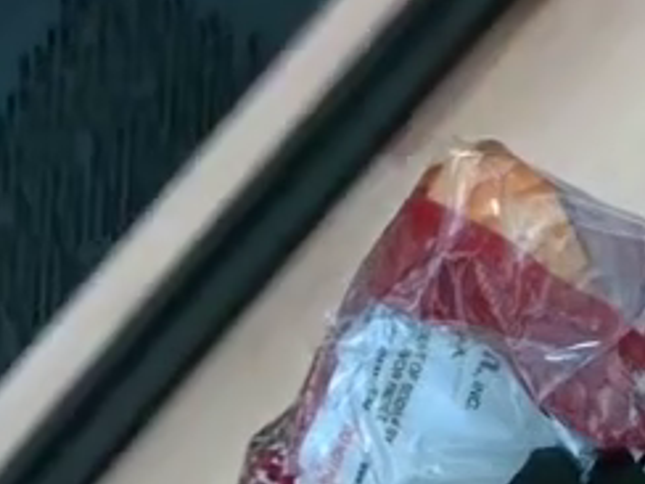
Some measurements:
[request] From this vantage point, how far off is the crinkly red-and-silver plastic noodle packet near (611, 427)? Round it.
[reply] Approx. 10 centimeters
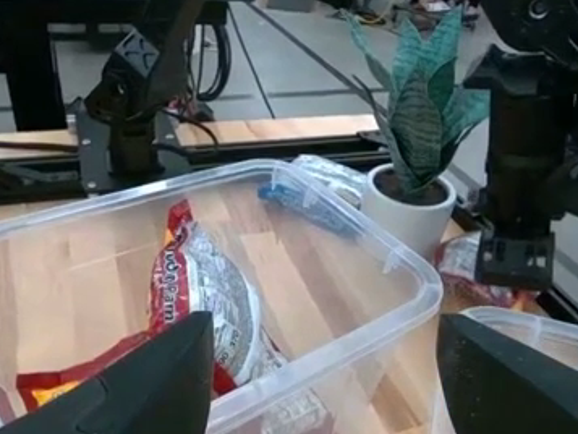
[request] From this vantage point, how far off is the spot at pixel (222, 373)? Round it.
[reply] Approx. 31 centimeters
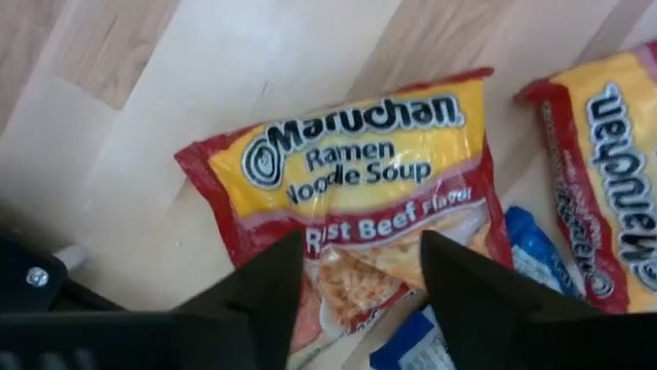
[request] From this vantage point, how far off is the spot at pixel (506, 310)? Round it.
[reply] Approx. 6 centimeters
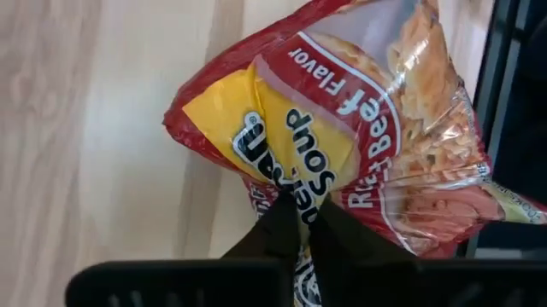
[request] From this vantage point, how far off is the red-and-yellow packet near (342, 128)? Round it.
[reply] Approx. 9 centimeters
